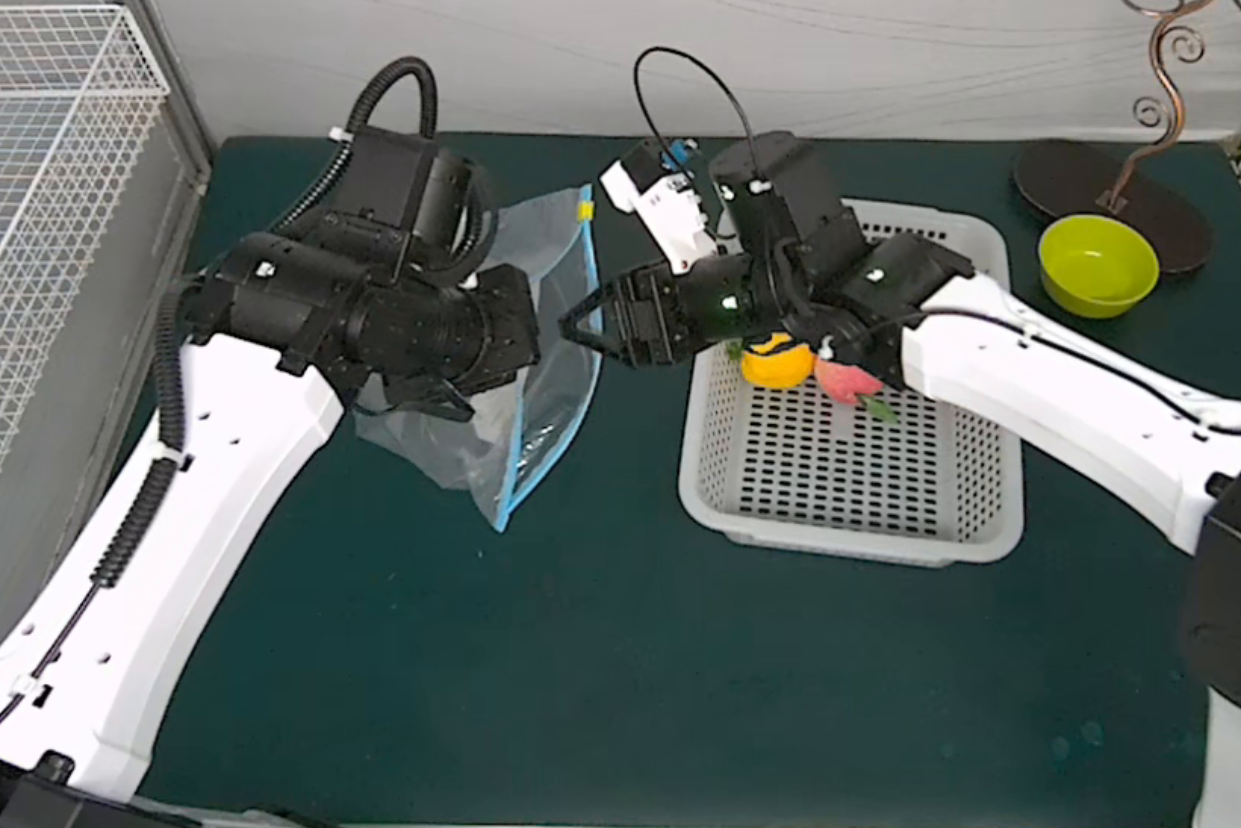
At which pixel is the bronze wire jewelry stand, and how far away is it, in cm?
(1057, 182), 118.3 cm
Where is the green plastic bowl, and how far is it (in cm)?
(1097, 267), 111.8 cm
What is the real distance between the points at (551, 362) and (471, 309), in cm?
20.7
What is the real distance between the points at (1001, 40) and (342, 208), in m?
0.819
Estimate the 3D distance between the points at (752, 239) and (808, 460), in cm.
37.7
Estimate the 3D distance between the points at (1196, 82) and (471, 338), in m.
0.749
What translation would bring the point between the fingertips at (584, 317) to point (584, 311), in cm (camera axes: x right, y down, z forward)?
0.4, -0.7, -4.7
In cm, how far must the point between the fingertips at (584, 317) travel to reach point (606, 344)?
5.8
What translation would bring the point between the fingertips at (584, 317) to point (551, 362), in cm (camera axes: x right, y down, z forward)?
-3.0, 3.8, 4.9
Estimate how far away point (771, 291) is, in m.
0.696
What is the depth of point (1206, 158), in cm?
124.2
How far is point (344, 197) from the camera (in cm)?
56.7
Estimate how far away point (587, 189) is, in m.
0.795
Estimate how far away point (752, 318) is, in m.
0.715
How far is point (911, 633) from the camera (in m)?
0.897
